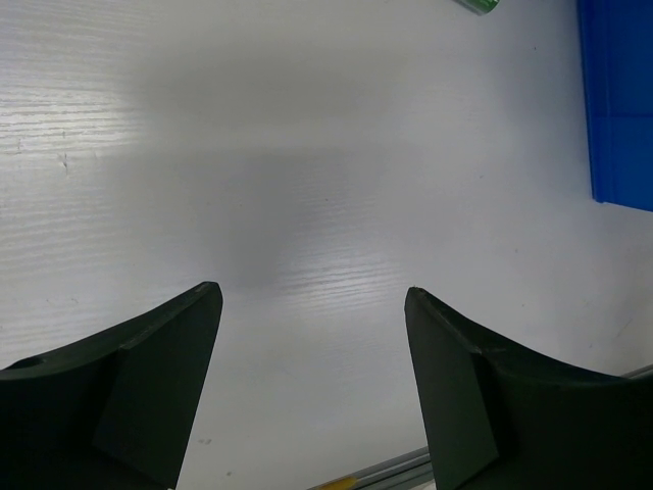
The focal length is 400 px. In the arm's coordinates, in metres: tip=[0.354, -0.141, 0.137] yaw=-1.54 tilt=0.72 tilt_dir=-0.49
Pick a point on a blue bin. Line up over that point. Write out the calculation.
Blue bin: at (615, 26)
Going straight down, the gripper lands at: (241, 227)
Offset right in the image ≈ 0.275 m
Offset up in the image ≈ 0.138 m
Image right, in the arm's axes = (cos(yaw), sin(yaw)) = (cos(-1.54), sin(-1.54)) = (0.031, -1.000)
Image up, in the arm's axes = (-sin(yaw), cos(yaw)) = (1.000, 0.031)
Move = offset right × image right + offset up × image up = 0.275 × (0.031, -1.000) + 0.138 × (1.000, 0.031) = (0.147, -0.271) m
Goal = tip + move = (0.354, -0.141) + (0.147, -0.271) = (0.501, -0.412) m
Distance to move = √(0.147² + (-0.271)²) = 0.308 m
Already lined up (within 0.02 m)? 0.308 ≥ 0.02, so no
